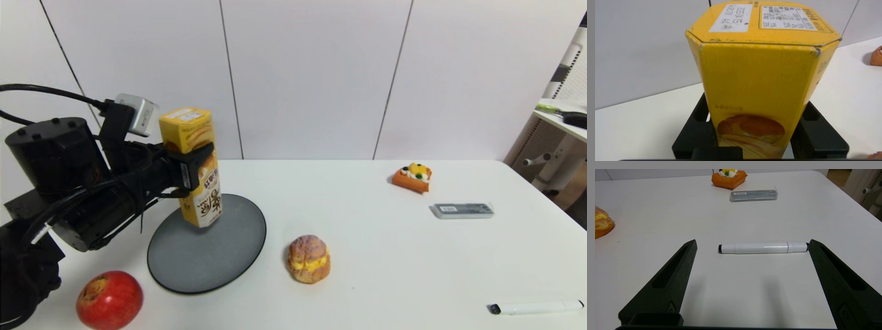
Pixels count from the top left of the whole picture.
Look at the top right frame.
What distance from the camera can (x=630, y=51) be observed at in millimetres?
307

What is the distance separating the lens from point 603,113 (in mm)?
375

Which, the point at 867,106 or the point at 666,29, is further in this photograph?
the point at 867,106

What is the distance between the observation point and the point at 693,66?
383 mm

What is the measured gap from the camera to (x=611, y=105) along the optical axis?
15.20 inches

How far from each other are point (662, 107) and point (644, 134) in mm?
73

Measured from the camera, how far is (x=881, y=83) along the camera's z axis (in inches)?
15.10

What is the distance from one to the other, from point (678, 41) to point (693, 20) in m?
0.057

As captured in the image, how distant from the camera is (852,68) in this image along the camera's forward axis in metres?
0.433

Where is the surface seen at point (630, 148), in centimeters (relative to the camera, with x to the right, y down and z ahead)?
(-22.7, 14.3, 30.1)

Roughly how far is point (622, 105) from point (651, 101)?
3.04 inches

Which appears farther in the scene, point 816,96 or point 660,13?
point 816,96

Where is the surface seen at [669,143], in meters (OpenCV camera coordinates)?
(-0.145, 0.132, 0.305)

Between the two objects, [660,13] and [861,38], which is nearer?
[660,13]

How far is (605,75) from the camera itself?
1.073 feet

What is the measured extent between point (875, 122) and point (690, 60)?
1.421 ft

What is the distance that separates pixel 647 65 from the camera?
0.341m
